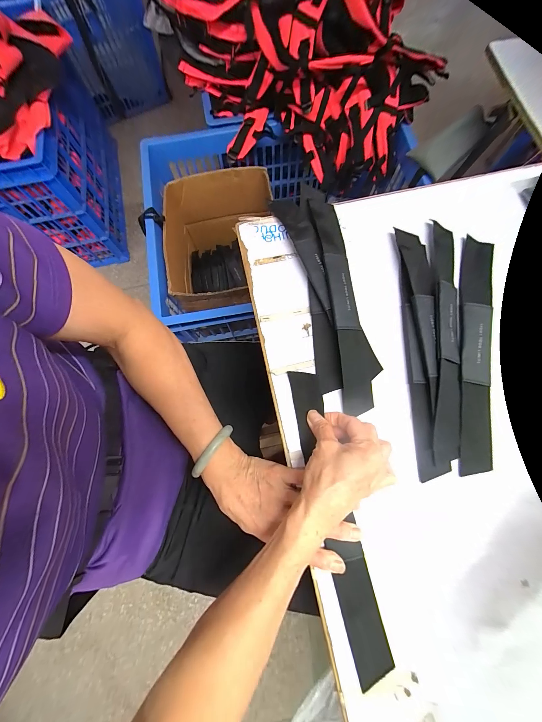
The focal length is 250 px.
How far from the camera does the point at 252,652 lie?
0.621ft

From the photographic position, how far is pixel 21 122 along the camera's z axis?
79.6 cm

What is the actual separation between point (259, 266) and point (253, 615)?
0.37m

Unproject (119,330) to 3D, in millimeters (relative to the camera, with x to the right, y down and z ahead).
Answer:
(-144, -29, 238)

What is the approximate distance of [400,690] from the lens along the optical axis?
242 millimetres

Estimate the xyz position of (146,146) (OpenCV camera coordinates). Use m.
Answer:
(-0.369, -0.637, 0.746)

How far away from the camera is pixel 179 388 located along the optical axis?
27.9cm

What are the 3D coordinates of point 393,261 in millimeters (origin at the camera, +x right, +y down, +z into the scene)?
(168, -136, 343)

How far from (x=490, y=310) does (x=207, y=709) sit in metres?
0.47

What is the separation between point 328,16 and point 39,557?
42.15 inches

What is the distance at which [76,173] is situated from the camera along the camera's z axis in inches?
37.93

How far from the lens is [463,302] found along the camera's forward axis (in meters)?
0.33

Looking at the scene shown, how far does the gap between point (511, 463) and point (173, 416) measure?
388 millimetres

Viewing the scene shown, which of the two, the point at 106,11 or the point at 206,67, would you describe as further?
the point at 106,11

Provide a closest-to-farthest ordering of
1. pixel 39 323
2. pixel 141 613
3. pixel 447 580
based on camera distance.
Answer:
pixel 39 323
pixel 447 580
pixel 141 613

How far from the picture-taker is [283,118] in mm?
751

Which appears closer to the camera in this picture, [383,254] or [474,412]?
[474,412]

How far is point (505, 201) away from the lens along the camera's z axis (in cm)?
36.8

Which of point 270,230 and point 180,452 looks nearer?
point 180,452

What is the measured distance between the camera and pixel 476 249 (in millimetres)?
350

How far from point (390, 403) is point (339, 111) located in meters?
0.87

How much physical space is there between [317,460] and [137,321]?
226 millimetres

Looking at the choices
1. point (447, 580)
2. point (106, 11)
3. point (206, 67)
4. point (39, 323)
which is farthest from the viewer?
point (106, 11)
